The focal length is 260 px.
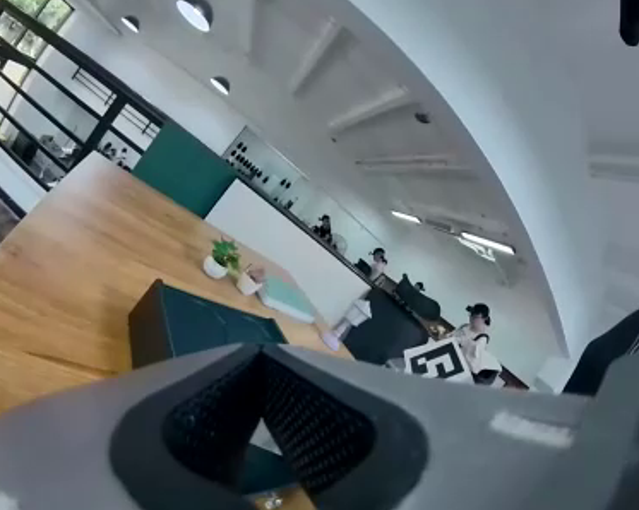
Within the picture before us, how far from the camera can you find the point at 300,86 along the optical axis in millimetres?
4954

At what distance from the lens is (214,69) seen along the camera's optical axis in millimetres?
4604

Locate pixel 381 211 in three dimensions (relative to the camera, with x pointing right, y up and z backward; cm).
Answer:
(169.0, 115.3, -705.7)

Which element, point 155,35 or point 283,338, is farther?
point 155,35

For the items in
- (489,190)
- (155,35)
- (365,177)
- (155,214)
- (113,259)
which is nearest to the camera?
(113,259)

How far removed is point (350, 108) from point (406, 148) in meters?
1.37

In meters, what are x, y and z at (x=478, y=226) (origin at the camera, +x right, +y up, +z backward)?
(3.063, 0.457, -4.784)

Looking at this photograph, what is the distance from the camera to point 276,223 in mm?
1241

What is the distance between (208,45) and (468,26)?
5491 millimetres

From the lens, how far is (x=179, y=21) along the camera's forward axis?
3.52 m

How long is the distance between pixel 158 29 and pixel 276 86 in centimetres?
315.0

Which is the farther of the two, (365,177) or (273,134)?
(365,177)

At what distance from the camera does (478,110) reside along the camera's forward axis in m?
1.53

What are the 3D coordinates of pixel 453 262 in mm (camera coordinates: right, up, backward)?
(3008, -224, -5805)

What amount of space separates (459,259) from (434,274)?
66.1 centimetres

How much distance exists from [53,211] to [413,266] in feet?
21.74

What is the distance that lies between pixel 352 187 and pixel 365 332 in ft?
18.86

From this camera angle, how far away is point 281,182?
23.325 feet

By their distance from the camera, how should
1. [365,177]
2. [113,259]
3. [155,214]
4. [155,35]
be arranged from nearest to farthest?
[113,259] < [155,214] < [155,35] < [365,177]

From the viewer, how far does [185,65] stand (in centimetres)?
434.0

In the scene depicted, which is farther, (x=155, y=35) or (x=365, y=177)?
(x=365, y=177)

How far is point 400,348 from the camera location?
1.56 meters

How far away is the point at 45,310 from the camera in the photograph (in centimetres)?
18.3
